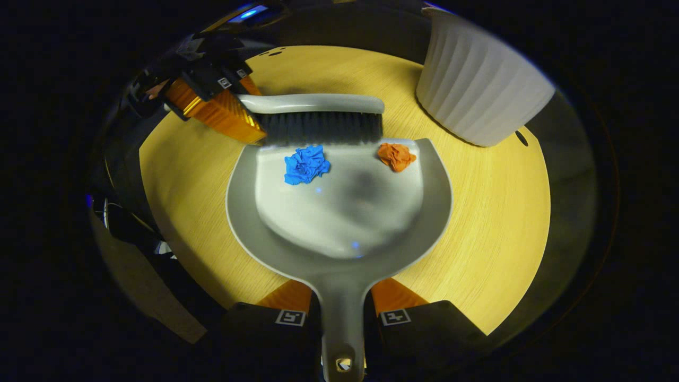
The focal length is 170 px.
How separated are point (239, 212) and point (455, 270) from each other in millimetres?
233

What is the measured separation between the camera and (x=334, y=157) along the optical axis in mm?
180

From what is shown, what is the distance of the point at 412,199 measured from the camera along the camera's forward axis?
16.4cm

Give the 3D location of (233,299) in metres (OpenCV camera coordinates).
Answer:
(-0.128, 0.142, 0.135)

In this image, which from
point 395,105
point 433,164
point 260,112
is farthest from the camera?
point 395,105

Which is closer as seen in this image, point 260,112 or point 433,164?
point 260,112

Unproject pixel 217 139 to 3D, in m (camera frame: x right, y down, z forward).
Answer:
(-0.212, -0.108, 0.220)

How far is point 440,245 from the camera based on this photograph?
148 millimetres

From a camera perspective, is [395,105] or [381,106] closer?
[381,106]

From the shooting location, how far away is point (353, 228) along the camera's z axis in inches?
6.20

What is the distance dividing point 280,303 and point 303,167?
0.141m

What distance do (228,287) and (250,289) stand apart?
34 millimetres

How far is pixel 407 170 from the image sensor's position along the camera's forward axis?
0.173 metres

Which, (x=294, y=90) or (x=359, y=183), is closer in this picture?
(x=359, y=183)

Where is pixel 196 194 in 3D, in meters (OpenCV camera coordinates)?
(-0.216, 0.000, 0.185)

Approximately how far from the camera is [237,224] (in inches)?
5.03

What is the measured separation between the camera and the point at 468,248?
0.143 m

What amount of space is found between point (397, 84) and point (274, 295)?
39.1cm

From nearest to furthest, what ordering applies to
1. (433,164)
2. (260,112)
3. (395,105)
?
(260,112), (433,164), (395,105)

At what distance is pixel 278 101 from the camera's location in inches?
4.82

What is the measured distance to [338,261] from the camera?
139 millimetres

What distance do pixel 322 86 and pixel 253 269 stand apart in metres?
0.340

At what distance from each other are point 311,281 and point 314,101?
16.6cm
